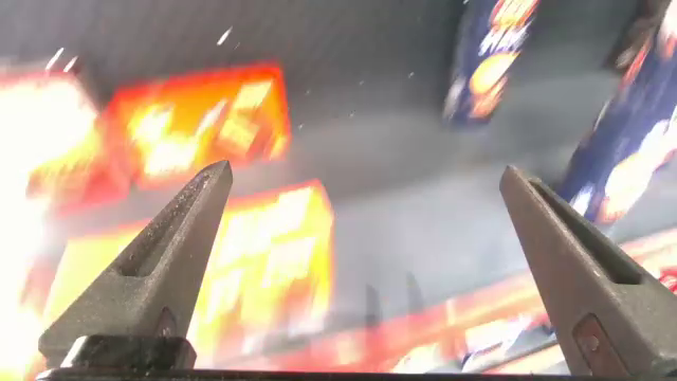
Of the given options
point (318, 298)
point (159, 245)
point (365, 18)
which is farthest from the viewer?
point (365, 18)

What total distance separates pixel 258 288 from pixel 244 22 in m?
0.27

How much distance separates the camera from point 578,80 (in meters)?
0.58

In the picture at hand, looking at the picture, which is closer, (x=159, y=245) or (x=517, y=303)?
(x=159, y=245)

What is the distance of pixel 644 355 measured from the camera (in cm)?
6.2

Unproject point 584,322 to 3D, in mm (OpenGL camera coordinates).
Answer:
(55, -29, -77)

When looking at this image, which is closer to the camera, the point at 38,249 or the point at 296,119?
the point at 38,249

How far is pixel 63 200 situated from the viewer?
1.229 feet

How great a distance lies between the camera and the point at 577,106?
1.770 ft

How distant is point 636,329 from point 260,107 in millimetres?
382

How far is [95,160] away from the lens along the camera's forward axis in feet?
1.18

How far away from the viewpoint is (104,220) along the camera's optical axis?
0.36m

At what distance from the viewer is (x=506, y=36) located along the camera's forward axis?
1.213 ft

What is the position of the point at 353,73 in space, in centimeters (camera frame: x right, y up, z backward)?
(2.1, 15.4, -44.9)

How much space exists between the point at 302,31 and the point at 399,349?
33.9cm

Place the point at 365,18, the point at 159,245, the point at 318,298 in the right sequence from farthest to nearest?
the point at 365,18 > the point at 318,298 > the point at 159,245

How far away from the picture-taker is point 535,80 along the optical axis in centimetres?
57.7

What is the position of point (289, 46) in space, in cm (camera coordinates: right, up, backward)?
(-5.4, 16.8, -39.8)

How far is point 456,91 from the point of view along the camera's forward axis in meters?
0.44

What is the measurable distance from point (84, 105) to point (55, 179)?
0.311 feet

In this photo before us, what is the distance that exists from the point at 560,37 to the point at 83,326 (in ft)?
2.18

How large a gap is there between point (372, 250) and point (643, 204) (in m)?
0.33
